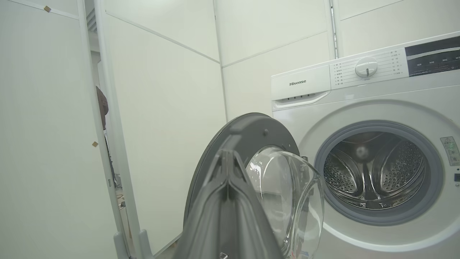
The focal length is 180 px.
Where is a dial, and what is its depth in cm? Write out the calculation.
Location: (366, 66)
Endpoints: (362, 57), (369, 76)
Span in the image = √((369 - 362)² + (76 - 57)²) = 20 px
Actual span ≈ 6.3 cm
Depth = focal length × actual span / span in the image = 180 × 6.3 / 20 = 56.7 cm
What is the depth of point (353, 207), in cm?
54.3
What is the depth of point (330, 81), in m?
0.577
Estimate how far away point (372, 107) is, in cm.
50.8
